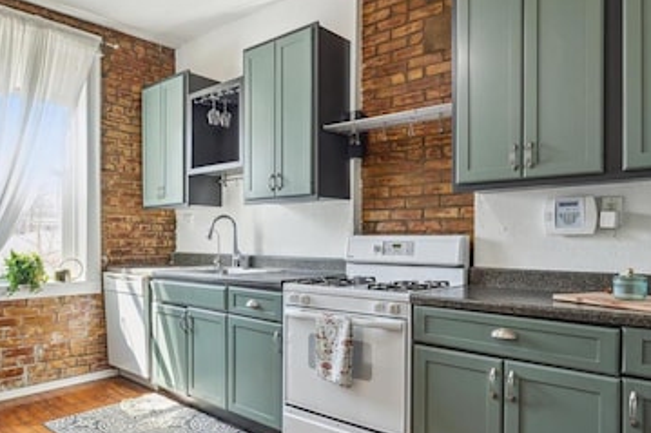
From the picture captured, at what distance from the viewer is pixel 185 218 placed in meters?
4.56

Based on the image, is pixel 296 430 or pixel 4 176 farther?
pixel 4 176

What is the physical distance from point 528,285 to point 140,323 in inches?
106

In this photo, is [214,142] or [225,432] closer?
[225,432]

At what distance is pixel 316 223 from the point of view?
3.54m

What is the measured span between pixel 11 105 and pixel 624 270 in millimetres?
3828

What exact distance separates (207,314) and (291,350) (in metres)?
0.77

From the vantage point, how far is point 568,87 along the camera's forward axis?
2.17 metres

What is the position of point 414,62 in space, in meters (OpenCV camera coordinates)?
(0.53, -0.92, 3.11)

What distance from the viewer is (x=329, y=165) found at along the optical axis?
127 inches

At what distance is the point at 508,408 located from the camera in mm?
1961

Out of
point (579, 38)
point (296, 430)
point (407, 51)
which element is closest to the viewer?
point (579, 38)

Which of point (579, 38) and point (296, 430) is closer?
point (579, 38)

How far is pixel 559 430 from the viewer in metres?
1.85

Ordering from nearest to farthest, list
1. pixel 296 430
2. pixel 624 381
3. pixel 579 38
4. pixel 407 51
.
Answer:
1. pixel 624 381
2. pixel 579 38
3. pixel 296 430
4. pixel 407 51

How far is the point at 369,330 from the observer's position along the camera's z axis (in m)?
2.38

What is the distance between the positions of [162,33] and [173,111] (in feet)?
2.76

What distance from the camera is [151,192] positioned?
429 cm

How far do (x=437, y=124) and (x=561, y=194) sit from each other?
0.82 meters

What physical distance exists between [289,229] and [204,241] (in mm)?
1047

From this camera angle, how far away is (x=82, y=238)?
13.2 feet

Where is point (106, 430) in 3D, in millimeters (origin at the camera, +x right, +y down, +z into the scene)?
(-1319, 1284, 2978)

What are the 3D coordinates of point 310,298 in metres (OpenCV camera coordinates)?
(-0.08, 0.42, 2.60)
